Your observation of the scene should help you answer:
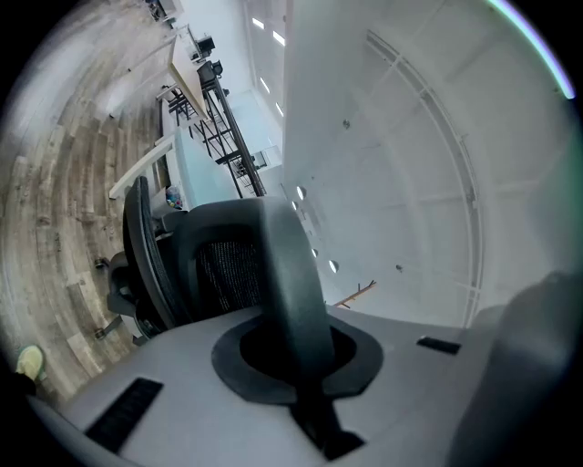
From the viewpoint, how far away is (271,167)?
6.211 metres

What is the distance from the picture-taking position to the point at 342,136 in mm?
3161

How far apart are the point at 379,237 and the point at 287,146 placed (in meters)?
4.101

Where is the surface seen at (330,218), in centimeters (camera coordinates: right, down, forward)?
(166.8, -63.2, 556.5)

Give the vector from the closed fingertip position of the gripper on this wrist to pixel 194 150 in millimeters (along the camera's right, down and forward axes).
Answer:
(-613, -583, 577)

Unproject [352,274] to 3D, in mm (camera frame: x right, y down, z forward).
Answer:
(2891, 1892, 5959)

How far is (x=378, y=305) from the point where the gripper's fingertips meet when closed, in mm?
5337

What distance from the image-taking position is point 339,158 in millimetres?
3708

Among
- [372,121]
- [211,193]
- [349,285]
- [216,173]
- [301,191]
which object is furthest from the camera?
[349,285]

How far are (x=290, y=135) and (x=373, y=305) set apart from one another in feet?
20.099

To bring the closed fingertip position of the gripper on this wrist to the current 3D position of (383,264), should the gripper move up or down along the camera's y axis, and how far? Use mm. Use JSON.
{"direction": "down", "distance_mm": 969}

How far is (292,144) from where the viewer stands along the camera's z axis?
401.2 cm

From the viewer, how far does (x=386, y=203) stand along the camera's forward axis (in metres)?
2.997

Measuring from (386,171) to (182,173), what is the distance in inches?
139.35

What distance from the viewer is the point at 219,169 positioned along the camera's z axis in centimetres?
121.8

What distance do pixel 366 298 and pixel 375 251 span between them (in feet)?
6.429

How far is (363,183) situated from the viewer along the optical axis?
3.440 m

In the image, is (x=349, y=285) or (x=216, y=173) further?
(x=349, y=285)

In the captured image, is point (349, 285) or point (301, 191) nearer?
point (301, 191)

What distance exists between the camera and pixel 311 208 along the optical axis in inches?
247.07

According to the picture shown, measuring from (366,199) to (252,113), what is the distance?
6540mm

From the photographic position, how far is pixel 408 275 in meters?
3.047

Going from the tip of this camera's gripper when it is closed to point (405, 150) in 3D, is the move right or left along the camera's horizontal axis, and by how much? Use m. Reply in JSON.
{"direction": "right", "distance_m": 2.160}

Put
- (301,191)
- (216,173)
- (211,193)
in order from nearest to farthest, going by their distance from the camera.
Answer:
(211,193) → (216,173) → (301,191)

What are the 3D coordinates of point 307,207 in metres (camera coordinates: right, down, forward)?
(0.842, -1.270, 6.567)

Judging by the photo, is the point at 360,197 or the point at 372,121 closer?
the point at 372,121

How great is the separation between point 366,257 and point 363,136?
3925mm
